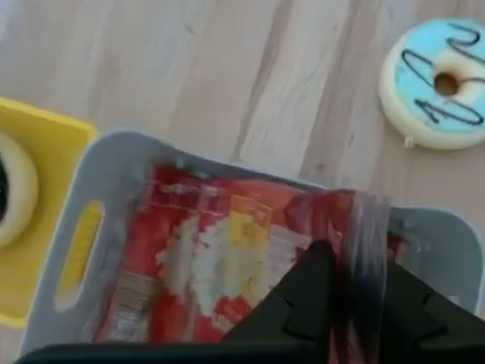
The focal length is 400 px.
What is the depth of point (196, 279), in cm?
19.4
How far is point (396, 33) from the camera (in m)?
0.27
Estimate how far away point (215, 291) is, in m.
0.19
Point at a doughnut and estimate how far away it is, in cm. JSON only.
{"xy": [447, 78], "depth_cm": 24.0}
